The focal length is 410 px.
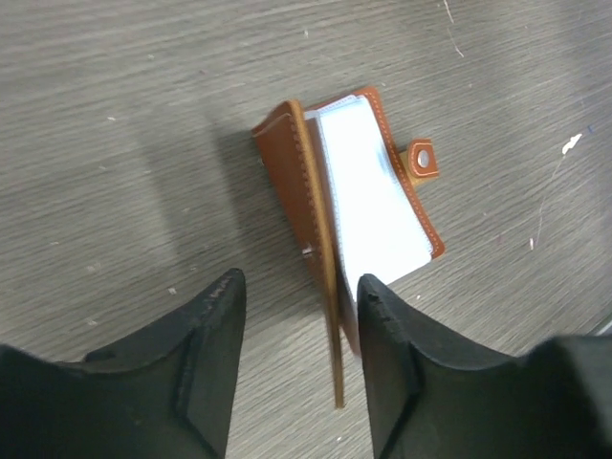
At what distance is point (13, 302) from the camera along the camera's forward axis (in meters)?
0.159

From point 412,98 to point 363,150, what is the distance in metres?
0.056

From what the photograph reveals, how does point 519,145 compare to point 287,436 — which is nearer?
point 287,436

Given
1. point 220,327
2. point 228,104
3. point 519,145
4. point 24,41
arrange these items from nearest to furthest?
1. point 220,327
2. point 24,41
3. point 228,104
4. point 519,145

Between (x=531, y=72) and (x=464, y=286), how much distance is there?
0.163 meters

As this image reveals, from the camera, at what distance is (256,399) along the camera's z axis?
20.5 cm

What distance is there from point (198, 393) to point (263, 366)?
4.98 inches

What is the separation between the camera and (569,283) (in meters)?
0.321

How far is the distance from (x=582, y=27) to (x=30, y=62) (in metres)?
0.376

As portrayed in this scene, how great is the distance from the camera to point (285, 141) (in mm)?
174

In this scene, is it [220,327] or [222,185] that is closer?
[220,327]

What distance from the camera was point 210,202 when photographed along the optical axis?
0.193 metres

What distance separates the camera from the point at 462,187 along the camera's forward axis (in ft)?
0.872

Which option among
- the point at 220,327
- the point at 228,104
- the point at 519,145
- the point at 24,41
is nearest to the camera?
the point at 220,327

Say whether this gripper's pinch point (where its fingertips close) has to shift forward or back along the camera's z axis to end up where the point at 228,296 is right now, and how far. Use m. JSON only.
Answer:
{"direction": "back", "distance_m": 0.032}

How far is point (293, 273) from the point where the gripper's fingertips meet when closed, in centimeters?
6.4

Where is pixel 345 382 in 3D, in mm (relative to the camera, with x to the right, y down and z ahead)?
(22, 85, 228)

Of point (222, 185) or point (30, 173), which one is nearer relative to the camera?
point (30, 173)

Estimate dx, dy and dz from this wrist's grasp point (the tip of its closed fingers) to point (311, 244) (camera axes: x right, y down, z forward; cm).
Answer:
(0.5, -1.2, 5.0)

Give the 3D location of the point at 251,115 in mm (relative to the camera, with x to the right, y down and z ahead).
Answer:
(-26, -56, 201)

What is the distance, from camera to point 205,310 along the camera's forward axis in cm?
10.4

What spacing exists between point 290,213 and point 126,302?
8.5 cm

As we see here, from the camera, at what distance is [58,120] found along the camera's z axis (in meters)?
0.165

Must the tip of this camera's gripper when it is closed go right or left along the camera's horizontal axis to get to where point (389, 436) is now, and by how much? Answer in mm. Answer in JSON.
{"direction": "right", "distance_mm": 21}

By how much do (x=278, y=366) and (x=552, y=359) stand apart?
185 mm

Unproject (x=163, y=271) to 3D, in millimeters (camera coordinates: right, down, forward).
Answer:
(-63, 19, 184)

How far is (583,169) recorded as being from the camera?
12.86 inches
